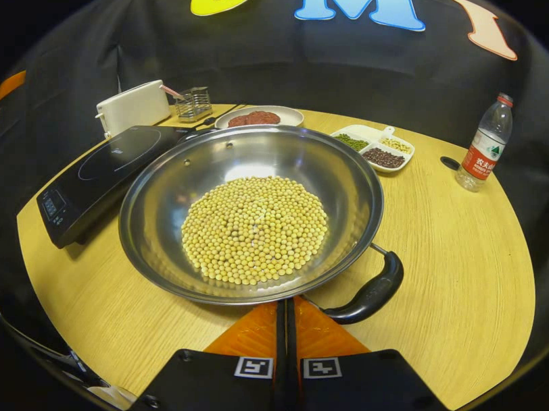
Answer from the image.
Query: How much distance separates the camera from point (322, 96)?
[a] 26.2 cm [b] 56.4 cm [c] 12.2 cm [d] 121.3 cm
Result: b
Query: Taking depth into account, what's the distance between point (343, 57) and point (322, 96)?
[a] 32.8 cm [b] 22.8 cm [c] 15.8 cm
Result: c
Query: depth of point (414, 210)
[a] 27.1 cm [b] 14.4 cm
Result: a
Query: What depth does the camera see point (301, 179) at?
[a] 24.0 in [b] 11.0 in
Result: b
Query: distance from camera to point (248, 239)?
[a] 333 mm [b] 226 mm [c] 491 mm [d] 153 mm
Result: b
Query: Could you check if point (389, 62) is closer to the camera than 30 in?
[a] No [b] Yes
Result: b
